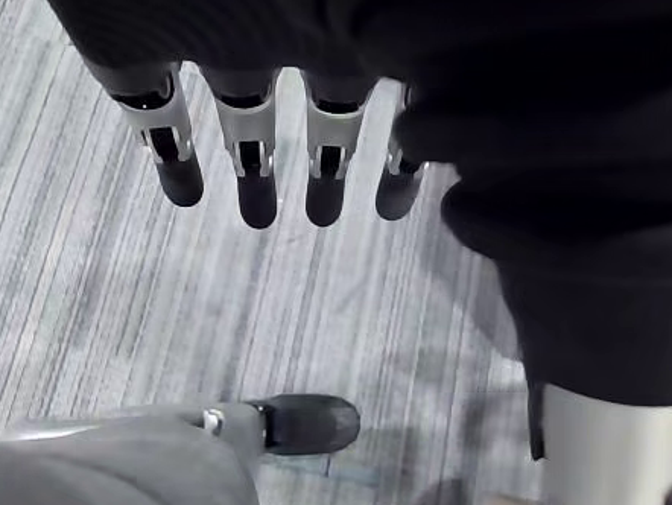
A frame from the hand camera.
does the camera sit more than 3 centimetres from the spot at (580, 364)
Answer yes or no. yes
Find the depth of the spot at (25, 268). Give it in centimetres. 54.4 centimetres
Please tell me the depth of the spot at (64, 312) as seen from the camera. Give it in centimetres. 53.2 centimetres
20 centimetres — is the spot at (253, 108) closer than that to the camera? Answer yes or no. yes
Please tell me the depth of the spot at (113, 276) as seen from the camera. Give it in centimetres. 54.8 centimetres
